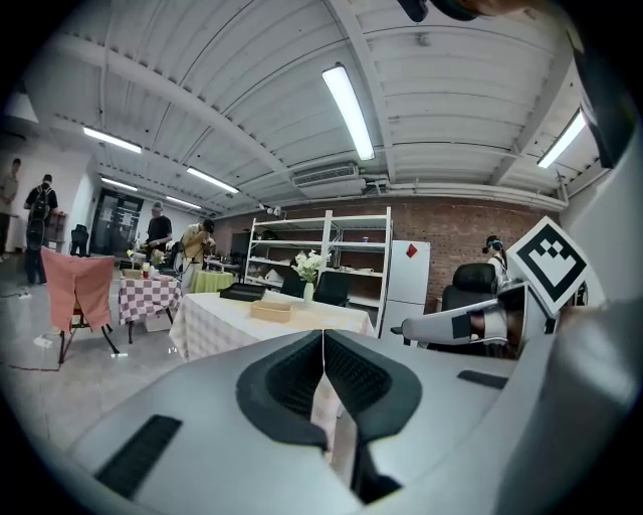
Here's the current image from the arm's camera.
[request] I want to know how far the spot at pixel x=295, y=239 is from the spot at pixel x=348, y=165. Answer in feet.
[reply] Approx. 6.6 feet.
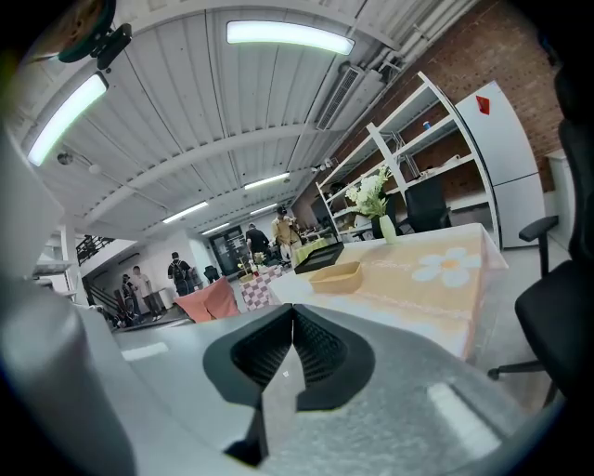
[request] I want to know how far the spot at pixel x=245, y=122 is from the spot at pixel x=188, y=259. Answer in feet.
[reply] Approx. 15.0 feet.
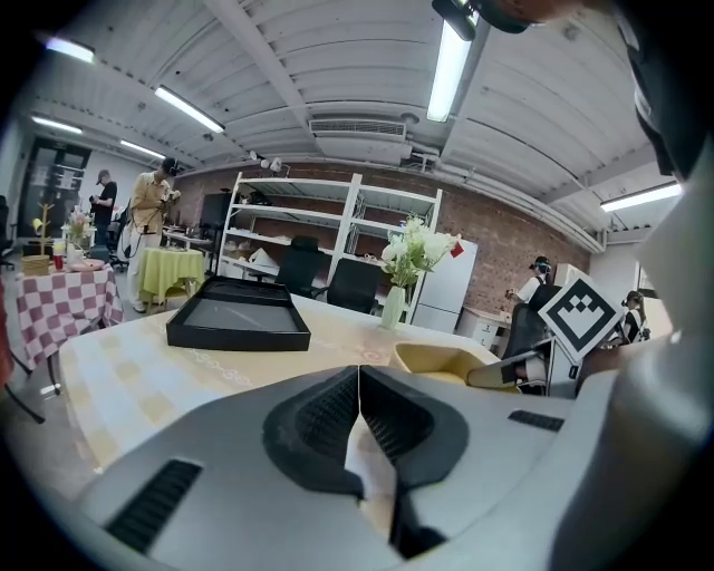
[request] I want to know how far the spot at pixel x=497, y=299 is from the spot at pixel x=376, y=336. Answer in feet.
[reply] Approx. 9.0 feet.
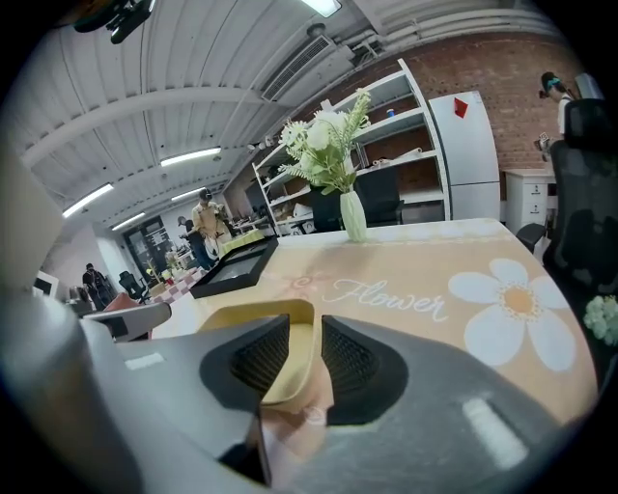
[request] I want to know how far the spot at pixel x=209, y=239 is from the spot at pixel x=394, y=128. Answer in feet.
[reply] Approx. 9.8 feet.
